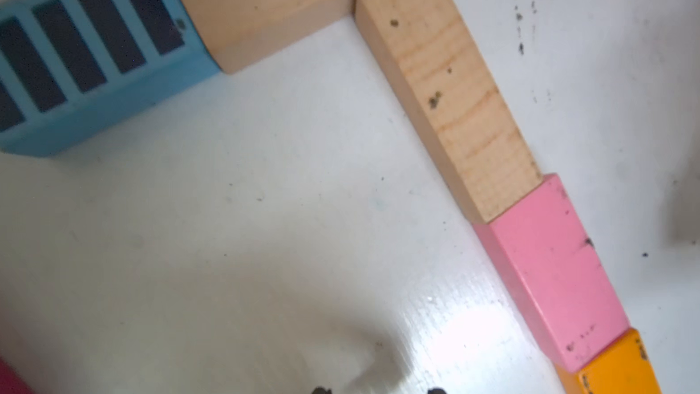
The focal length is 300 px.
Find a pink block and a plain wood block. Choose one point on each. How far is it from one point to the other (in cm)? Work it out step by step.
Pink block: at (538, 244), depth ≈ 9.9 cm
Plain wood block: at (410, 23), depth ≈ 8.8 cm
Gap in the image plane ≈ 7.5 cm
Depth gap = 9.9 - 8.8 = 1.1 cm
Straight-line distance = √(gap in the image plane² + depth gap²) = √(7.5² + 1.1²) = 7.6 cm
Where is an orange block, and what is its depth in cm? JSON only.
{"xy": [615, 392], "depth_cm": 10.7}
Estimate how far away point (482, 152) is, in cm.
9.4
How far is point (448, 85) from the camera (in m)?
0.091
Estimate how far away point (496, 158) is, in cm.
9.5
